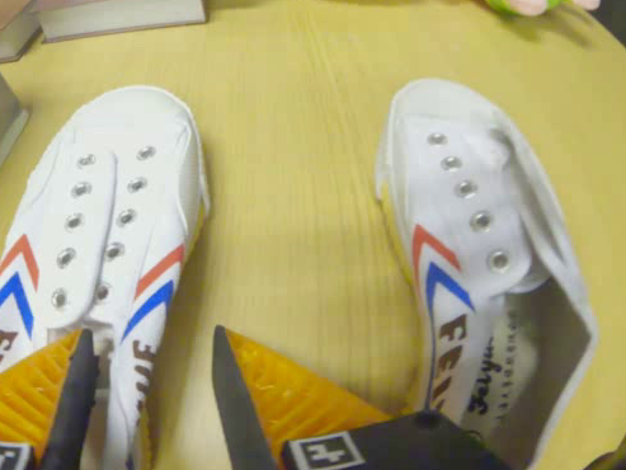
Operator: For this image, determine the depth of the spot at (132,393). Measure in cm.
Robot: 11.9 centimetres.
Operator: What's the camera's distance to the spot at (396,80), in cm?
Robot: 28.4 centimetres.
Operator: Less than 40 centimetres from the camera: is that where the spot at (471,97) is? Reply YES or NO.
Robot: YES.
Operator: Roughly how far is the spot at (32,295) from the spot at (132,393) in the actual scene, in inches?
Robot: 2.5 inches.
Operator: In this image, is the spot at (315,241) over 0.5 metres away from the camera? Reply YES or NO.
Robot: NO.
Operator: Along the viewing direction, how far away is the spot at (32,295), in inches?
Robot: 5.4 inches.
